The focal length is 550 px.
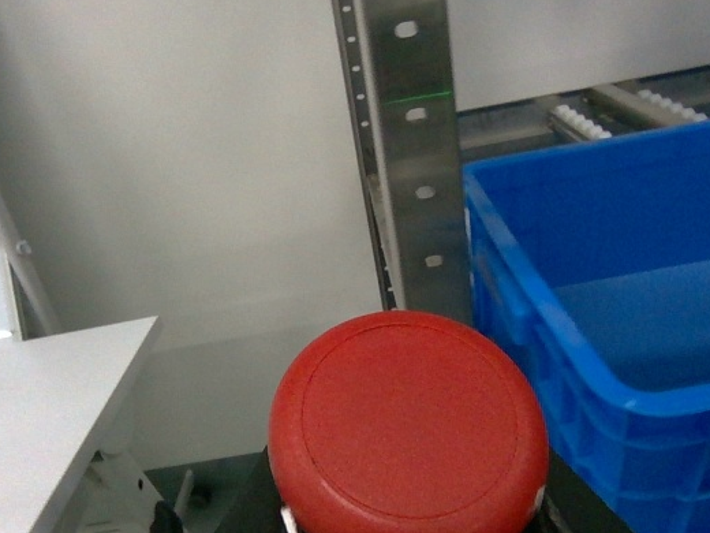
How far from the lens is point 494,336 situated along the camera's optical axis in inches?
17.96

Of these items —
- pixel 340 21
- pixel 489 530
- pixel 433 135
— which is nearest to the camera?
pixel 489 530

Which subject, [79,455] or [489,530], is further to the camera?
[79,455]

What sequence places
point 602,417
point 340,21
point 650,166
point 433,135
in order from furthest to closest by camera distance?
point 340,21, point 650,166, point 433,135, point 602,417

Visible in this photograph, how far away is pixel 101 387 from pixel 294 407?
75.7cm

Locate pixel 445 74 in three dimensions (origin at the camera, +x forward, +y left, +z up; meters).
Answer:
(0.344, -0.056, 0.118)

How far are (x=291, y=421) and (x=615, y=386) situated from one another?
0.839 feet

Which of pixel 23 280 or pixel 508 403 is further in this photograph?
pixel 23 280

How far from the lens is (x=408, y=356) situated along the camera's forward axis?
7.3 cm

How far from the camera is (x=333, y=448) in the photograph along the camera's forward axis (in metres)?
0.065

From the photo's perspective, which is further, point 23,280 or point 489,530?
point 23,280

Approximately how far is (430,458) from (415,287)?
1.118ft

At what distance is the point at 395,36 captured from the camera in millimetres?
333

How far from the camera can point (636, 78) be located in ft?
3.814

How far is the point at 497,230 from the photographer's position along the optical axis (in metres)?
0.434

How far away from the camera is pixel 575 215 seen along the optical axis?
1.870 ft

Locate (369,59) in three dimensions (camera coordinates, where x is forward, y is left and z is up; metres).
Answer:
(0.329, -0.008, 0.122)

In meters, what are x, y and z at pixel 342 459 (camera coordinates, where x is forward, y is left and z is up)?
(0.064, 0.002, -0.023)

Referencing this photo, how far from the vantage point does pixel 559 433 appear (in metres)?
0.360

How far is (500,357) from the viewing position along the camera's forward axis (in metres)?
0.073

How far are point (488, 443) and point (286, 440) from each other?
2.5cm

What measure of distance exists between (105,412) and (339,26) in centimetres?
67.7
